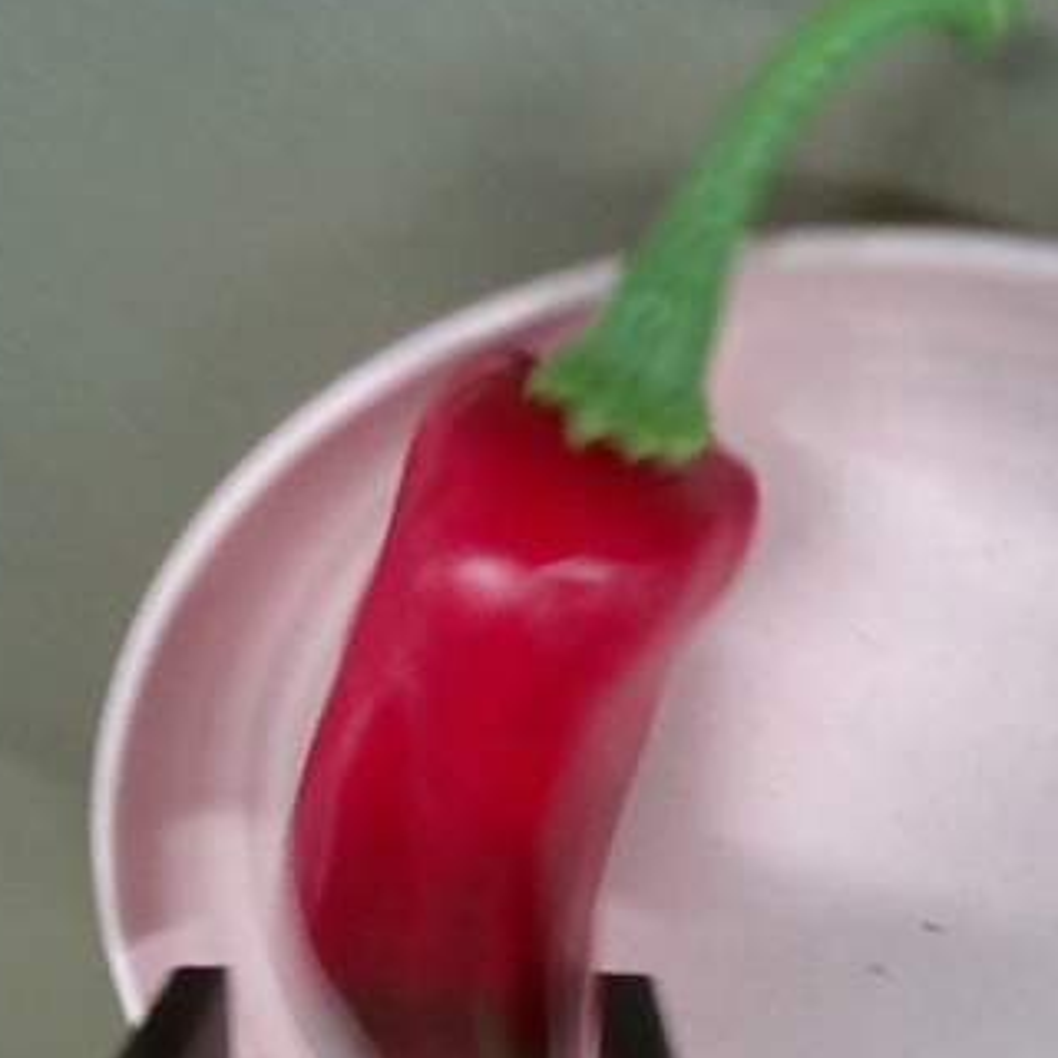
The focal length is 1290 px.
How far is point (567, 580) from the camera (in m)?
0.118
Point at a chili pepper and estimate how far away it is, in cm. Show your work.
Position in the image: (570, 510)
Edge pixels: (405, 466), (721, 592)
Apparent size = √((721 - 405)² + (592 - 466)²) = 340 px
Real size ≈ 3.4 cm
Distance = focal length · real size / apparent size = 1290 · 3.4 / 340 = 12.9 cm
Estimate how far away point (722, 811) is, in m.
0.172
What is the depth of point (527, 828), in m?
0.132
